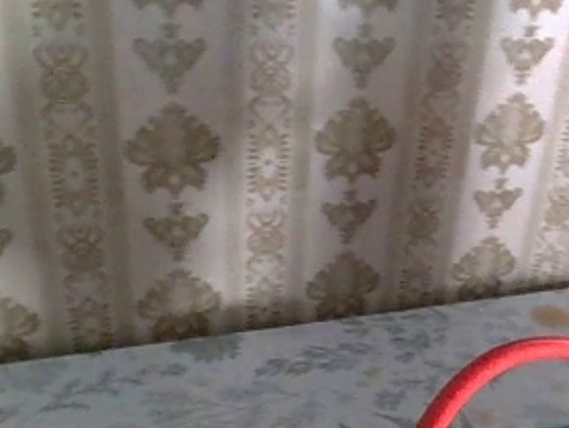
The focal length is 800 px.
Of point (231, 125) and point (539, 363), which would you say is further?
point (539, 363)

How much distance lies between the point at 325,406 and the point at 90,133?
25.9 centimetres

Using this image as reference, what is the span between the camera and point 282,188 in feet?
2.103

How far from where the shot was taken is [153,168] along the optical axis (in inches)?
23.80

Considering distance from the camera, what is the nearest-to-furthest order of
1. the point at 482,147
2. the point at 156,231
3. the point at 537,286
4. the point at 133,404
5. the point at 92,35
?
the point at 92,35, the point at 133,404, the point at 156,231, the point at 482,147, the point at 537,286

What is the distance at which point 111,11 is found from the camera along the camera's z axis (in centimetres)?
54.8

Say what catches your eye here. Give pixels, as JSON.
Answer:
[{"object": "red cable", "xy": [508, 357]}]

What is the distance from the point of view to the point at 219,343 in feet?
2.150

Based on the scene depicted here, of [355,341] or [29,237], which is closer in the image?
[29,237]

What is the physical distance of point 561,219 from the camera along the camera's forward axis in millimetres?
733

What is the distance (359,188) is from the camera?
0.659m

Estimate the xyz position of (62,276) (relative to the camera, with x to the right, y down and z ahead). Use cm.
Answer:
(-16.7, 4.8, 62.4)

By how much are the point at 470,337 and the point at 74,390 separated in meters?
0.326

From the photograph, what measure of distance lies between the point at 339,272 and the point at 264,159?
0.130m

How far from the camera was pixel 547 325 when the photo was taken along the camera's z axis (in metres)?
0.696

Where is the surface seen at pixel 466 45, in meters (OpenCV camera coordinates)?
(0.143, -0.131, 0.625)

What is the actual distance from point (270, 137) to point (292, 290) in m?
0.142

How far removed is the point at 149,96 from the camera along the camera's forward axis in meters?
0.581
